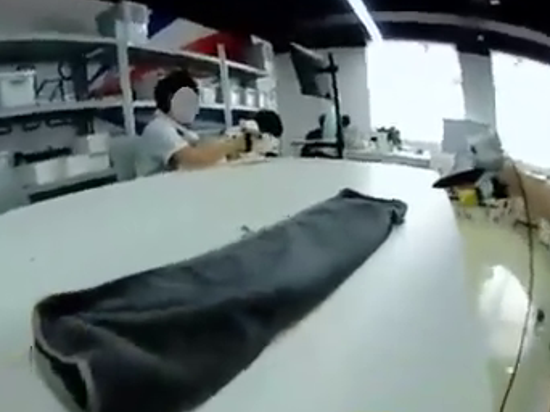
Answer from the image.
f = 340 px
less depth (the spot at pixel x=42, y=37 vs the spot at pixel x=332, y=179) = The spot at pixel x=332, y=179.
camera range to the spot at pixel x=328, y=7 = 4.7 meters.
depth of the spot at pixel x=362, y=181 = 1.2 meters.
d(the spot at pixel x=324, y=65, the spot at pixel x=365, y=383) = 2.4 meters.
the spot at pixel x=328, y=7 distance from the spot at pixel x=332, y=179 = 4.8 meters.
